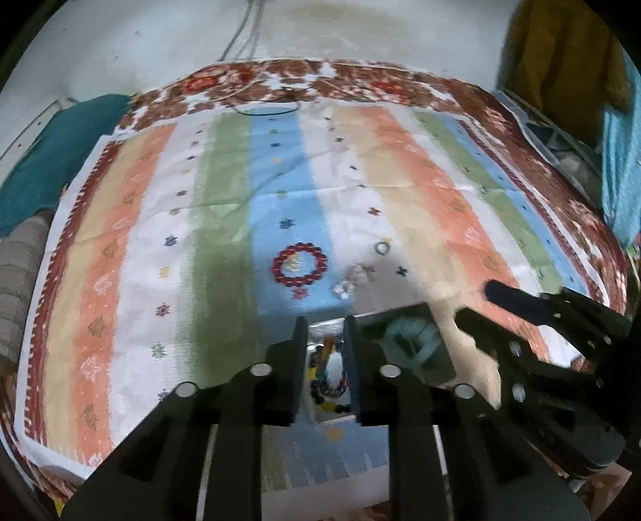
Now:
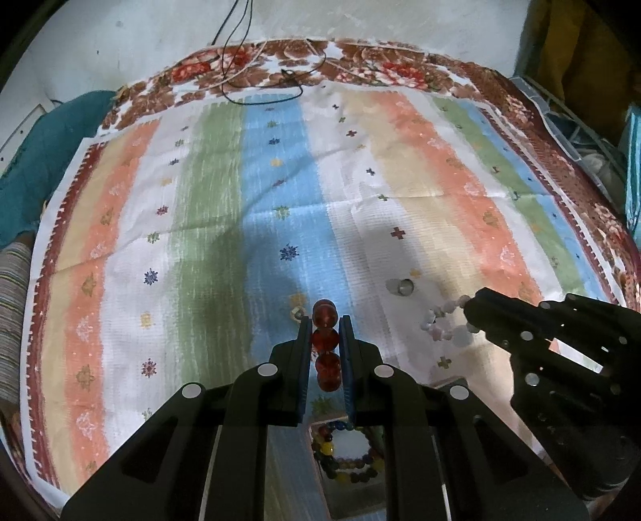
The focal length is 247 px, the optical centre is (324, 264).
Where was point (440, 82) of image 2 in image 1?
[422, 98]
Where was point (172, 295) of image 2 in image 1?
[189, 253]
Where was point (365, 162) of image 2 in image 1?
[349, 161]
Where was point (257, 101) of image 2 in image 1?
[260, 113]
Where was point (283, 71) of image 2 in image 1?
[283, 88]
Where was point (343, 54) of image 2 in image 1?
[336, 74]
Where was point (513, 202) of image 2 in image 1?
[481, 195]
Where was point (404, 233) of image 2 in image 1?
[378, 211]
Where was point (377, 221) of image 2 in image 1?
[357, 202]
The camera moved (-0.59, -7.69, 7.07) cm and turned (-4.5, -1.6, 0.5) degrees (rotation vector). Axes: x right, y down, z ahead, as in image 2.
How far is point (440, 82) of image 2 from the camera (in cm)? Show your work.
In image 1: (422, 98)
Lens distortion: too large to triangulate
Depth by eye ≈ 59.5 cm
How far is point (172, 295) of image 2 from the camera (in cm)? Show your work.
In image 1: (189, 253)
Lens distortion: too large to triangulate
Depth by eye ≈ 25.3 cm
